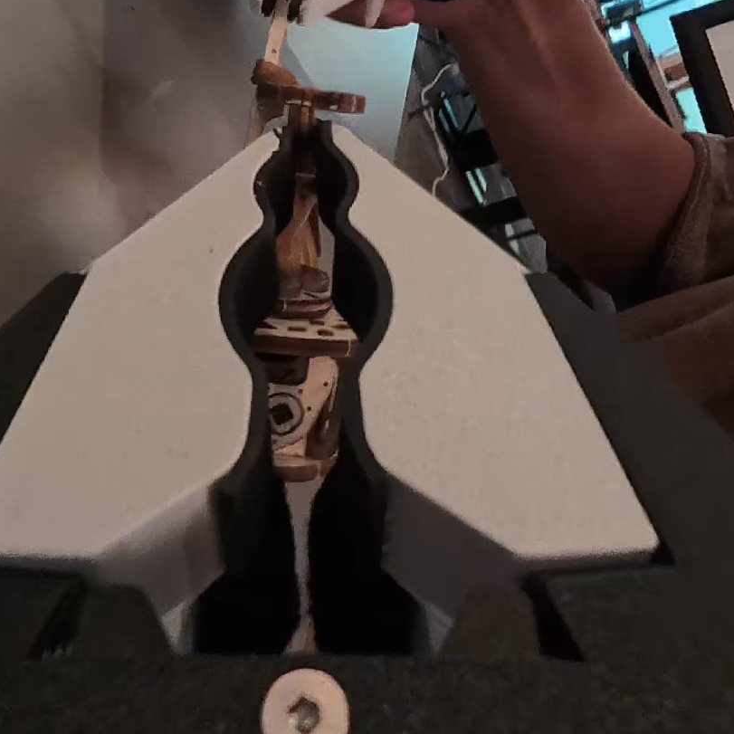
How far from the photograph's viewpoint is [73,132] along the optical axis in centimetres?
15.5

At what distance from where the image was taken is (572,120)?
0.37 metres

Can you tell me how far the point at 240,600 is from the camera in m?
0.17

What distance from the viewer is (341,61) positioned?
326mm

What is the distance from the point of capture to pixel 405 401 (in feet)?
0.27

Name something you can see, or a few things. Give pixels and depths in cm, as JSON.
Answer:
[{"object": "wooden model", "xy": [298, 312], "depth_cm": 14.1}]

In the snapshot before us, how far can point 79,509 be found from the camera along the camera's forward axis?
7.0 centimetres

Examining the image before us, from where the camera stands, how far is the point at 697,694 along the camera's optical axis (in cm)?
6.3

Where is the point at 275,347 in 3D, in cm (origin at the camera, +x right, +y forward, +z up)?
(-1.8, 13.8, 0.5)

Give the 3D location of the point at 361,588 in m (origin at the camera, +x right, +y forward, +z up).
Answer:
(-0.003, 0.207, -0.054)

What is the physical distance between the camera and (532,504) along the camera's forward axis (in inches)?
2.89
